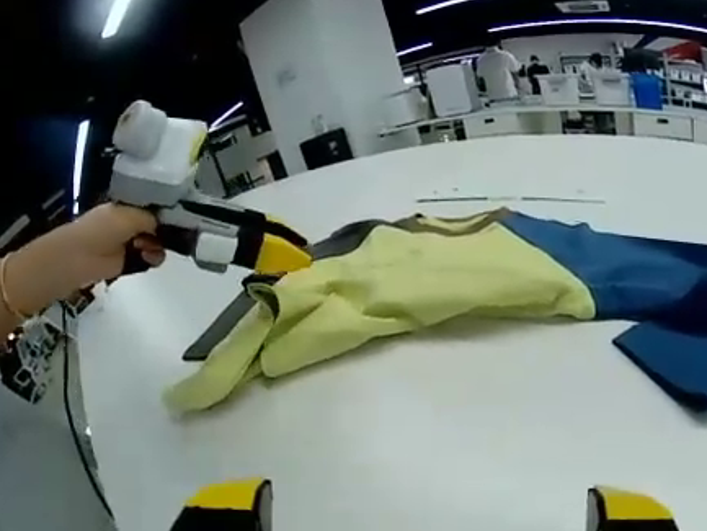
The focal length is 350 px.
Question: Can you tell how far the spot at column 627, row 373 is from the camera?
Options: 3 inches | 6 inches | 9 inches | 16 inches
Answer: 6 inches

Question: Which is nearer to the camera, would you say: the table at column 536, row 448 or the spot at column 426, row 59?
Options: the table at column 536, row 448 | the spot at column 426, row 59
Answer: the table at column 536, row 448

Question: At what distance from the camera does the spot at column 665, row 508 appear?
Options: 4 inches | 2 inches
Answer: 2 inches

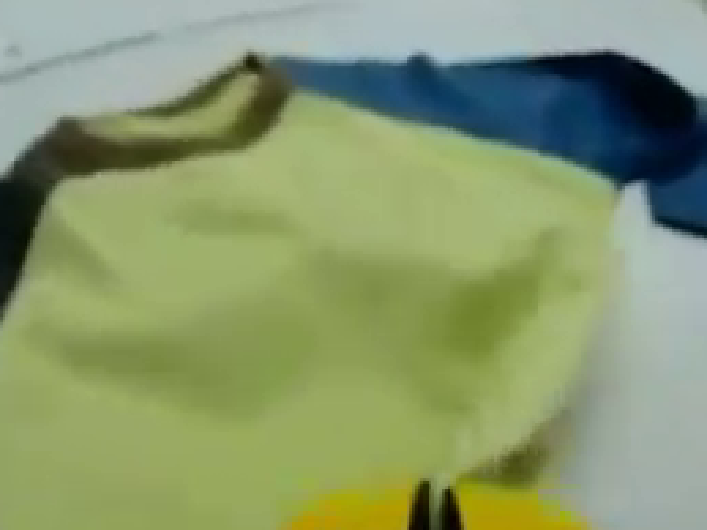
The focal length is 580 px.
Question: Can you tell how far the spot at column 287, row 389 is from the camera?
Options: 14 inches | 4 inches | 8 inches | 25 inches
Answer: 8 inches

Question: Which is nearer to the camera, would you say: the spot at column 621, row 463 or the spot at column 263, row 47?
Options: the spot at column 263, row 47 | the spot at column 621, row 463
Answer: the spot at column 621, row 463

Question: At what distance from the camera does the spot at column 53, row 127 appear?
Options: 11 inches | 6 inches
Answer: 11 inches

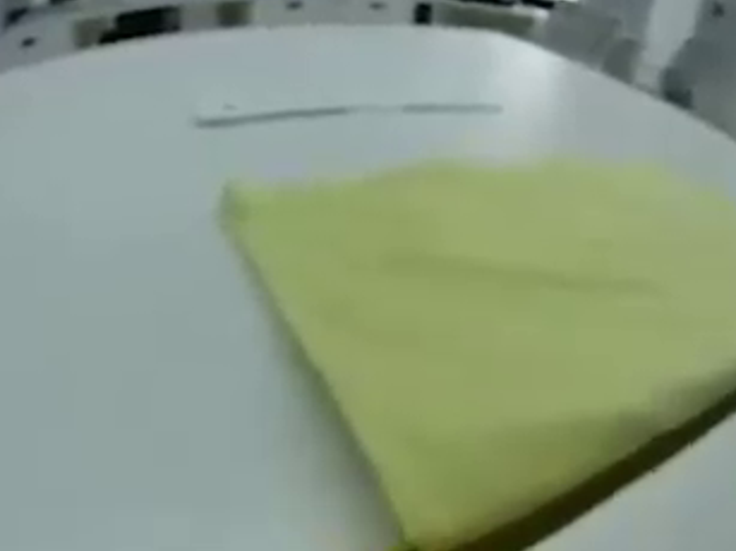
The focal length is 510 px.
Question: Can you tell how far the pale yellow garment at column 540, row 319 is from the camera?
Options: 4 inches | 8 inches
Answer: 8 inches

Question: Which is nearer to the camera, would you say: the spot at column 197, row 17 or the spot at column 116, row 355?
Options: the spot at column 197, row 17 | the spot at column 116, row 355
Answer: the spot at column 116, row 355

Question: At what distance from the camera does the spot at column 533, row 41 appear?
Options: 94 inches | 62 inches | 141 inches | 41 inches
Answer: 94 inches

